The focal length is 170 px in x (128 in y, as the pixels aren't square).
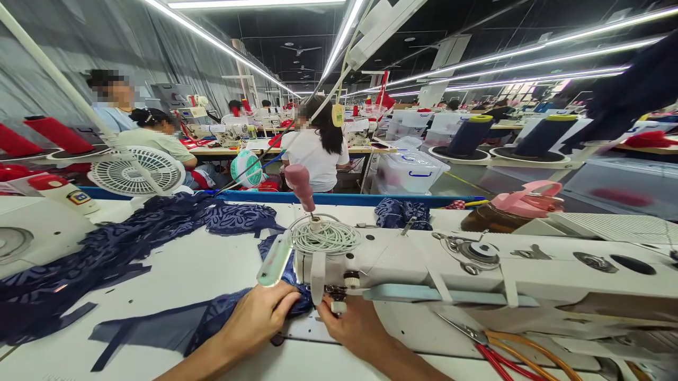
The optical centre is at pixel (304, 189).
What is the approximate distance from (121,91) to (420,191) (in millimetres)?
2580

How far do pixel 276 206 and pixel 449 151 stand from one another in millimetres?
544

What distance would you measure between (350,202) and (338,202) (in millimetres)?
55

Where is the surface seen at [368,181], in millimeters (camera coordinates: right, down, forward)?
(807, -128, 2109)

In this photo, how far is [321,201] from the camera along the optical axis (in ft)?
2.264

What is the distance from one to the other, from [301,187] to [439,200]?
2.579ft

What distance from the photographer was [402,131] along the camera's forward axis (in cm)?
392.4

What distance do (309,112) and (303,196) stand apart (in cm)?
90.5

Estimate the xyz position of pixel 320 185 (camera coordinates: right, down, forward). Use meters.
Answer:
(0.106, -0.035, 1.107)

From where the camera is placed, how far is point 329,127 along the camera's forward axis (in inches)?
35.71

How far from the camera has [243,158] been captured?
3.612 ft

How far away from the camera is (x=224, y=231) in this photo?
1.611 feet

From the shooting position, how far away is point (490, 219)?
449mm

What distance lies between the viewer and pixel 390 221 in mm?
458

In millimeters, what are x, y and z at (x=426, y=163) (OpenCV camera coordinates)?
(925, -262, 1271)

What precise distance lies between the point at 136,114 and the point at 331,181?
133.2 centimetres

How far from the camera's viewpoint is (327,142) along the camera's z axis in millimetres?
923

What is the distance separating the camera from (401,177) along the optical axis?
4.526 ft
